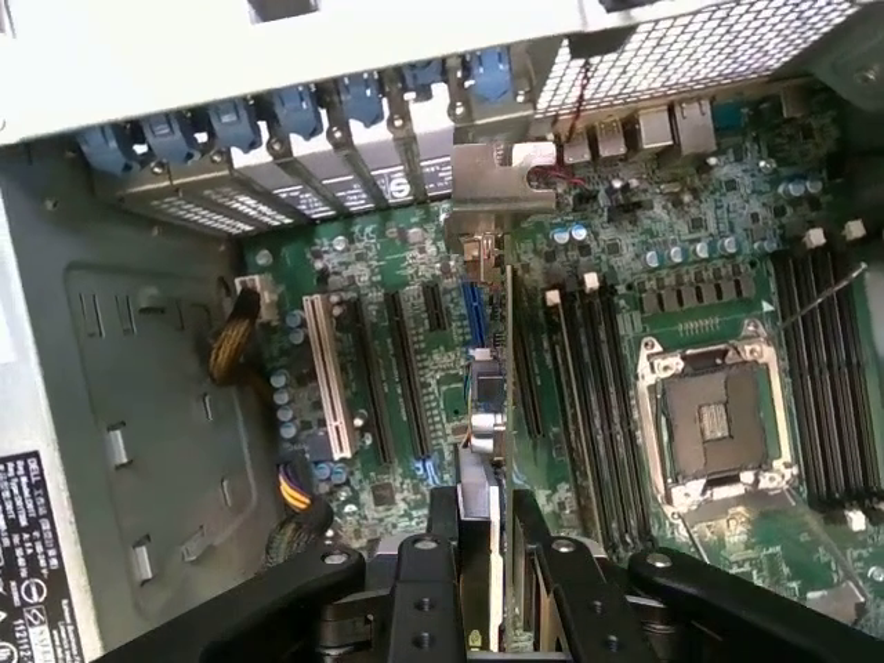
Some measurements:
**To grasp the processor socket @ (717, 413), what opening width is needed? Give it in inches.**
Approximately 3.0 in.

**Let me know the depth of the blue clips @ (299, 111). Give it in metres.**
Its depth is about 0.165 m.

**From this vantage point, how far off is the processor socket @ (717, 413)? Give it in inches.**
11.3 in from the camera.

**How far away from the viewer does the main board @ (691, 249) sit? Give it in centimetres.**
Somewhere near 28.4 cm.

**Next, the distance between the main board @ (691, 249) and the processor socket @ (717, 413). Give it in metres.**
Around 0.088 m, point to point.

